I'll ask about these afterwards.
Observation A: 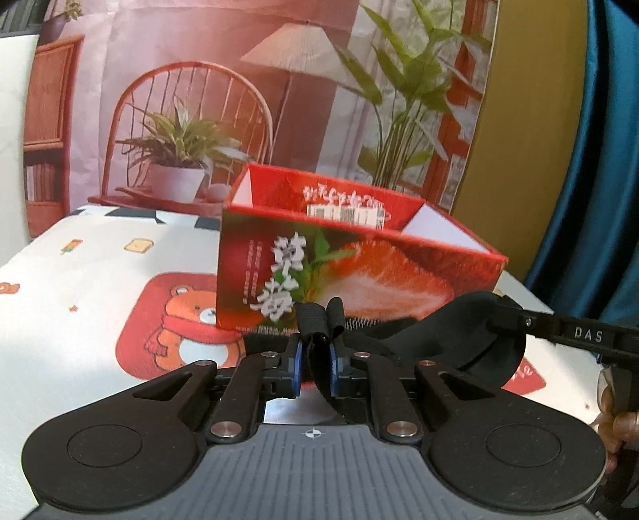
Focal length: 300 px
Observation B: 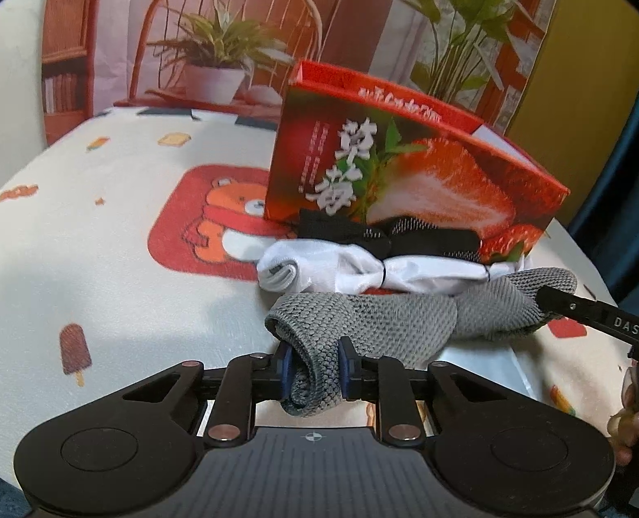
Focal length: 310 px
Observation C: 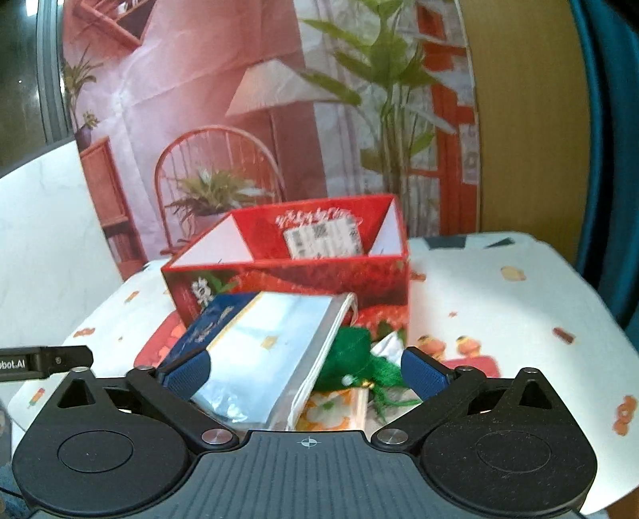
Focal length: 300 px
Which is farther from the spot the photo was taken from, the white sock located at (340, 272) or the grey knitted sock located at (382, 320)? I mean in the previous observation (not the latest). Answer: The white sock.
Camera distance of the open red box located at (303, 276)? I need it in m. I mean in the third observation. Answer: 0.319 m.
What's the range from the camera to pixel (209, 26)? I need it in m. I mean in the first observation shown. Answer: 0.471 m.
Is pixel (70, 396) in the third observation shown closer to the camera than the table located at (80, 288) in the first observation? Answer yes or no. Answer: Yes.
